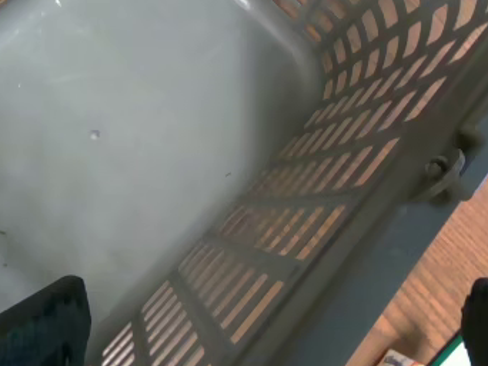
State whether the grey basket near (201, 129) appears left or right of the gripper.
left
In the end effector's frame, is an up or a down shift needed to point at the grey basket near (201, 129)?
down
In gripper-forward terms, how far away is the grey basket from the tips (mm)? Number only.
276
